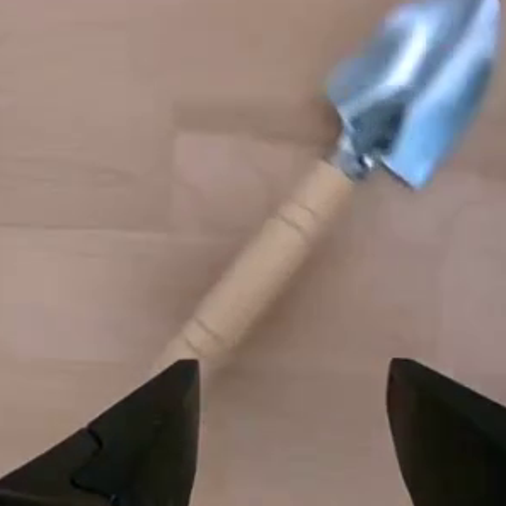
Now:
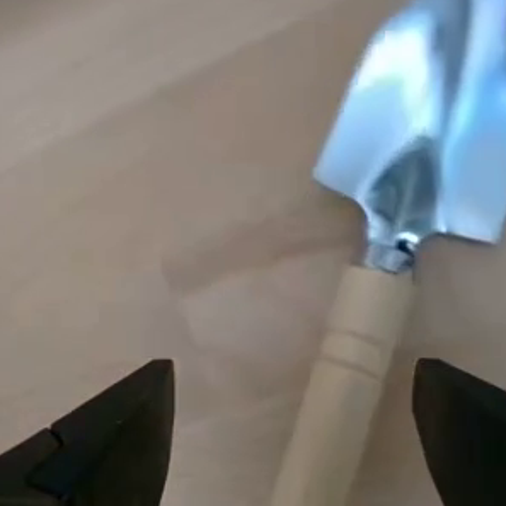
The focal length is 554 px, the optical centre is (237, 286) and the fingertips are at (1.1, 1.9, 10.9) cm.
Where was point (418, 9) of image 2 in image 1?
[440, 1]
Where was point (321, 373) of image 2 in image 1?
[271, 226]
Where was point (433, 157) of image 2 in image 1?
[405, 108]
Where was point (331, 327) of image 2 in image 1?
[292, 198]
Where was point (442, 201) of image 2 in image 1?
[399, 143]
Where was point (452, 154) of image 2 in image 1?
[419, 112]
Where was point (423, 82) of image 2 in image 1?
[418, 53]
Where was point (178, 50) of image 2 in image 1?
out of view
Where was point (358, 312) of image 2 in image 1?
[315, 194]
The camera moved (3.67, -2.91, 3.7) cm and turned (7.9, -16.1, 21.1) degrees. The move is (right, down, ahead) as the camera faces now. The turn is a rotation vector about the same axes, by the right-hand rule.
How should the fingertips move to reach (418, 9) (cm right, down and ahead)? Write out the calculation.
Match in image 1: (440, 1)
Lens distortion: small
Corrected for the turn = (440, 1) rotated by (-7.9, 16.1, -21.1) degrees = (498, -21)
Disparity in x = 498 - 418 = 80 px
Pixels from centre = 498 - 237 = 261 px
Depth = (focal length * move right - pixels from centre * move ahead) / disparity = (554 * 3.67 - 261 * 3.7) / 80 = (2033.18 - 965.7) / 80 = 1067.48 / 80 = 13.3 cm
Right of the camera = (x - centre x) * depth / focal length = (418 - 237) * 13.3 / 554 = 4.3 cm
Down from the camera = (y - centre y) * depth / focal length = (9 - 286) * 13.3 / 554 = -6.7 cm
From the fingertips = (right, down, depth) - fingertips = (4.3, -6.7, 13.3) - (1.1, 1.9, 10.9) = (3.2, -8.6, 2.4) cm
Between the fingers? no
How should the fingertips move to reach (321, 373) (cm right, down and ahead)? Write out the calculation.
Match in image 1: (271, 226)
Lens distortion: small
Corrected for the turn = (271, 226) rotated by (-7.9, 16.1, -21.1) degrees = (419, 262)
Disparity in y = 262 - 373 = -111 px
Pixels from centre = 262 - 286 = -24 px
Depth = (focal length * move down - pixels from centre * move ahead) / disparity = (554 * (-2.91) - (-24) * 3.7) / (-111) = (-1612.14 - (-88.8)) / (-111) = -1523.34 / (-111) = 13.7 cm
Right of the camera = (x - centre x) * depth / focal length = (321 - 237) * 13.7 / 554 = 2.1 cm
Down from the camera = (y - centre y) * depth / focal length = (373 - 286) * 13.7 / 554 = 2.2 cm
From the fingertips = (right, down, depth) - fingertips = (2.1, 2.2, 13.7) - (1.1, 1.9, 10.9) = (1.0, 0.3, 2.8) cm
Between the fingers? no
